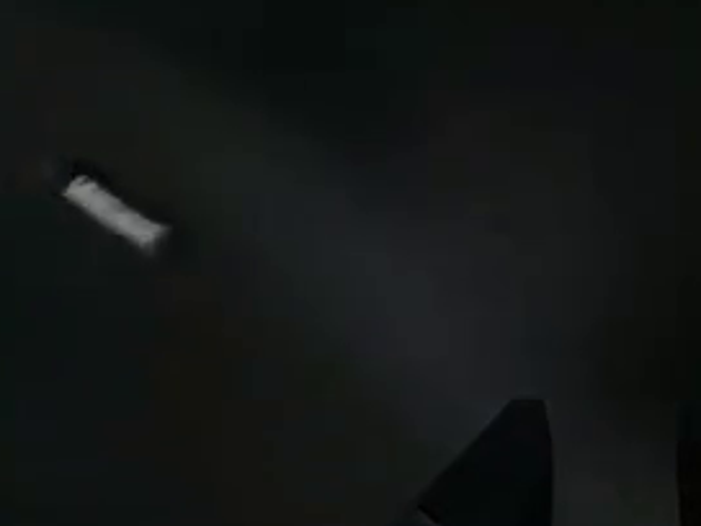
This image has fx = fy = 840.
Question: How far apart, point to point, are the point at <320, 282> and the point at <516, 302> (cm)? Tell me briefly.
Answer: About 5.8 cm.

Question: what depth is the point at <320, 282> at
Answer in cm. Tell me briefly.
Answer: The camera is 24.6 cm from the point at <320, 282>.

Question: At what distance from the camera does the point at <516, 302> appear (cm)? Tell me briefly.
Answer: The point at <516, 302> sits about 22.2 cm away.

